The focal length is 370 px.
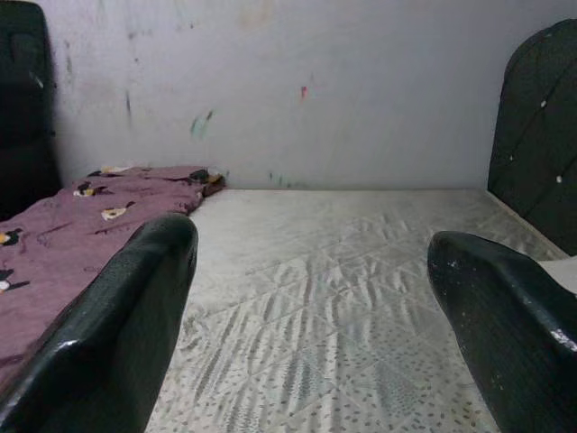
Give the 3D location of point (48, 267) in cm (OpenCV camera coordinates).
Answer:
(-63.2, 13.4, 94.8)

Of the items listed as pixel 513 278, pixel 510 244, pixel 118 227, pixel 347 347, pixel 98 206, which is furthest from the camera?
pixel 98 206

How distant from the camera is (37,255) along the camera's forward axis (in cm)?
101.3

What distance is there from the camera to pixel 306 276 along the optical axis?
0.893m

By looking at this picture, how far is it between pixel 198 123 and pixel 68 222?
24.41 inches

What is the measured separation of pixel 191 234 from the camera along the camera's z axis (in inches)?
3.75

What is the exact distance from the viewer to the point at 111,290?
0.215 ft

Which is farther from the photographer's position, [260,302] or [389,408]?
[260,302]

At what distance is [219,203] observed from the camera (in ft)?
4.606

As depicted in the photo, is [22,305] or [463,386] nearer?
[463,386]

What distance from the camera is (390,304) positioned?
2.570ft

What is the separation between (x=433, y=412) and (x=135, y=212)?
1075 millimetres

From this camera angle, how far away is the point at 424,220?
1.178 metres

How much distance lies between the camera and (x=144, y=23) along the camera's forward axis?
1.417 metres

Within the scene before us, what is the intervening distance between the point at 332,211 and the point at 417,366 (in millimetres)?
726

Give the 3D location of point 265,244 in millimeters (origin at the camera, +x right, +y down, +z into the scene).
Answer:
(-75, 84, 1065)

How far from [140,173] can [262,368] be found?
1.178 metres

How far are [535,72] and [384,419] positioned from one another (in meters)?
1.089

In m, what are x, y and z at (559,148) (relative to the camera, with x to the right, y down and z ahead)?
(0.712, -0.179, 0.970)

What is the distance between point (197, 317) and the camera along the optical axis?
2.503 feet

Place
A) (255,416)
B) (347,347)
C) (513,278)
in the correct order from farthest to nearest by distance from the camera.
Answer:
(347,347) → (255,416) → (513,278)

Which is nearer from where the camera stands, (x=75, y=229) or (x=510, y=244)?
(x=510, y=244)

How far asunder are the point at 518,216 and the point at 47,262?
1393 millimetres
